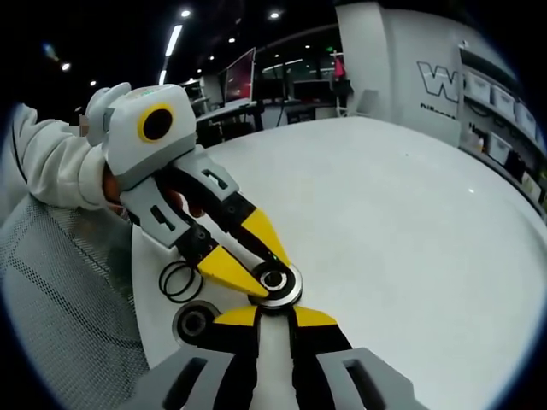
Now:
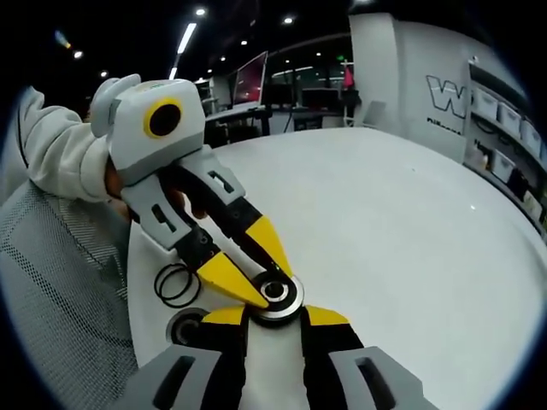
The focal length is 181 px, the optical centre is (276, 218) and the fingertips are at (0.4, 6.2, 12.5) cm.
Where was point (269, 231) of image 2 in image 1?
[264, 223]
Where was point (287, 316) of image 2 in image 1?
[286, 304]
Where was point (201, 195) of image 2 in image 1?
[197, 193]
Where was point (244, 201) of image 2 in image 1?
[238, 195]
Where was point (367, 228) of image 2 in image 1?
[361, 215]
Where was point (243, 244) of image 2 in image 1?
[240, 237]
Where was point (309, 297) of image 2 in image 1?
[307, 286]
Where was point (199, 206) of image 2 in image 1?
[196, 204]
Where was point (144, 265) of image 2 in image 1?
[148, 265]
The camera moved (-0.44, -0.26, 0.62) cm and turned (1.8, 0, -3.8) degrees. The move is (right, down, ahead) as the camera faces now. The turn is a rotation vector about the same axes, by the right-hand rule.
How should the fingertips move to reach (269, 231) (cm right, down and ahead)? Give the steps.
Same point in image 1: (264, 223)
Lens distortion: small
With the camera's turn undone = (264, 223) rotated by (-1.8, 0, 3.8) degrees = (263, 228)
Shift in x = 263 − 269 = -6 px, too small to triangulate
Estimated depth ≈ 13.0 cm
Right of the camera = (x − centre x) × depth ÷ focal length = (269 − 276) × 13.0 ÷ 181 = -0.5 cm
Down from the camera = (y − centre y) × depth ÷ focal length = (231 − 218) × 13.0 ÷ 181 = 0.9 cm
From the fingertips = (right, down, depth) − fingertips = (-0.5, 0.9, 13.0) − (0.4, 6.2, 12.5) = (-0.9, -5.3, 0.5) cm
Between the fingers? no
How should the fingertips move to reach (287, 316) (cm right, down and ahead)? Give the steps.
Same point in image 1: (286, 304)
Lens distortion: too large to triangulate
Estimated depth ≈ 10.9 cm
Right of the camera ≈ 0.7 cm
Down from the camera ≈ 6.6 cm
From the fingertips = (right, down, depth) − fingertips = (0.7, 6.6, 10.9) − (0.4, 6.2, 12.5) = (0.3, 0.4, -1.6) cm
Between the fingers? yes
